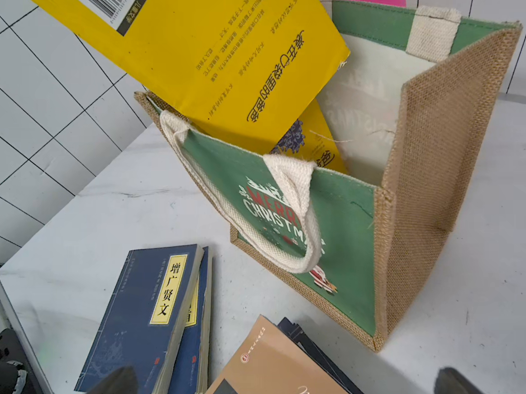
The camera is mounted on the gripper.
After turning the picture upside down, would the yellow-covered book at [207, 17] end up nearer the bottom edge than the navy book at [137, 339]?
yes

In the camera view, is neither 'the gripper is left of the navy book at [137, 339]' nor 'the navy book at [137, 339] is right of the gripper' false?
no

